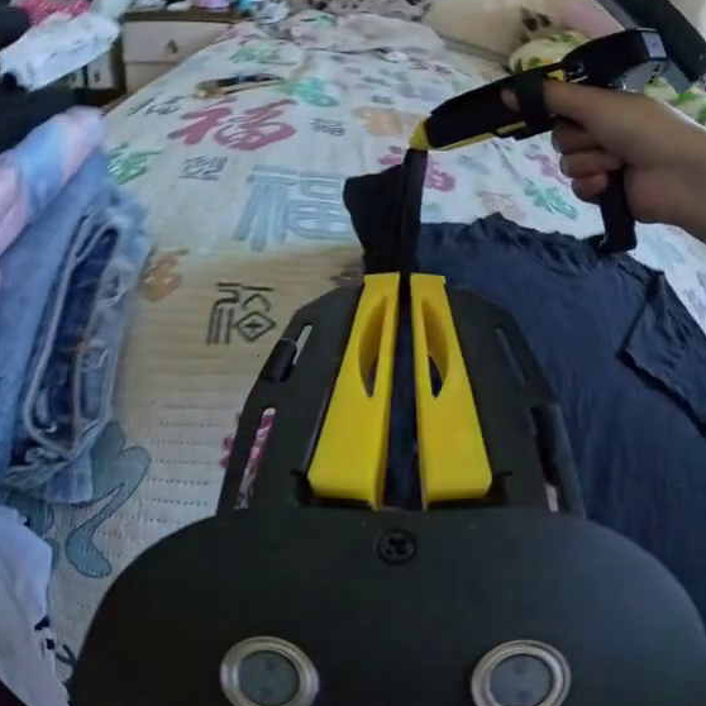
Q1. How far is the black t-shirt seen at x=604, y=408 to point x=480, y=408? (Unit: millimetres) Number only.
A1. 289

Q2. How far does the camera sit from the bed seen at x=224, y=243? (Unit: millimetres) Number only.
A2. 324

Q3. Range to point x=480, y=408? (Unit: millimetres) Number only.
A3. 77

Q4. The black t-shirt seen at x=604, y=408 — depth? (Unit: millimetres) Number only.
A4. 279

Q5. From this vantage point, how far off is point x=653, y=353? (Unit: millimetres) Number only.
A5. 318

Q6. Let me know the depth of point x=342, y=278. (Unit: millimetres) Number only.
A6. 325

